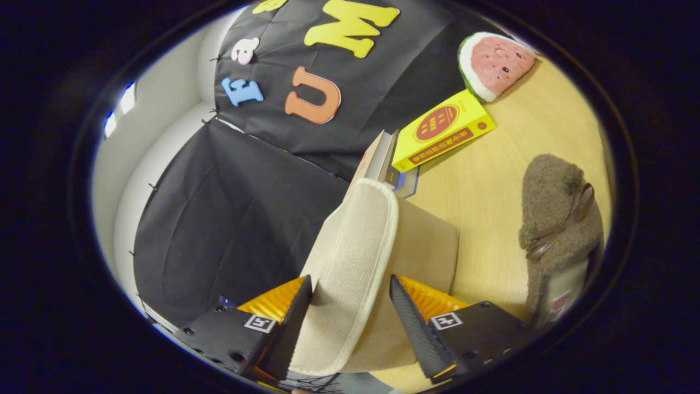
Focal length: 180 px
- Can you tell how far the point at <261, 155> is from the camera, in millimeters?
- approximately 1035mm
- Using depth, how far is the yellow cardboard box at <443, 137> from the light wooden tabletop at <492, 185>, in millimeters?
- approximately 162mm
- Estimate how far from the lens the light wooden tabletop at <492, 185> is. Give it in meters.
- approximately 0.199m
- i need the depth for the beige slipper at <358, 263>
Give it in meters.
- approximately 0.122m
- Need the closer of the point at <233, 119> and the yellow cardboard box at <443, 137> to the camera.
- the yellow cardboard box at <443, 137>
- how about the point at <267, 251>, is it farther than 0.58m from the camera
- yes
